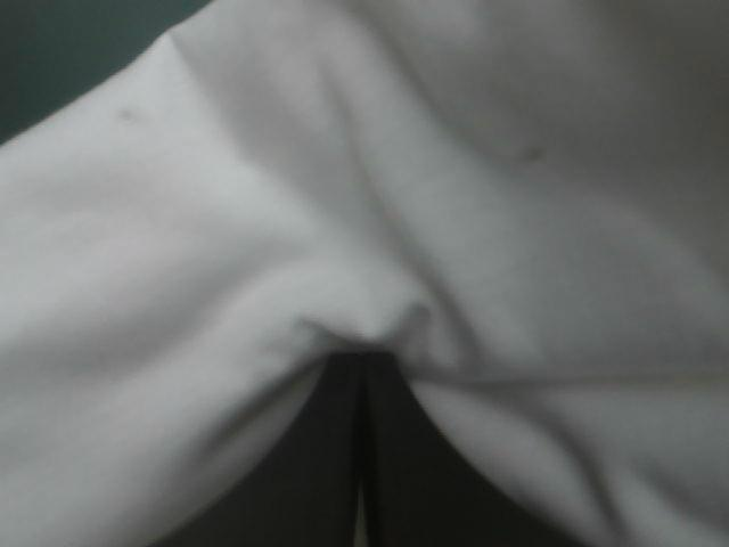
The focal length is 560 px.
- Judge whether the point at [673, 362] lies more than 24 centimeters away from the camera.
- No
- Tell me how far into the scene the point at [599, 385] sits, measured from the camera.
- Approximately 11.8 centimeters.
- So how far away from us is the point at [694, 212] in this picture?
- It's 12.0 centimeters away.
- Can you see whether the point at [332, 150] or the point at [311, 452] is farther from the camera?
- The point at [332, 150] is farther.
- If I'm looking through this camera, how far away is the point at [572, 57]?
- I'd say 12.3 centimeters.
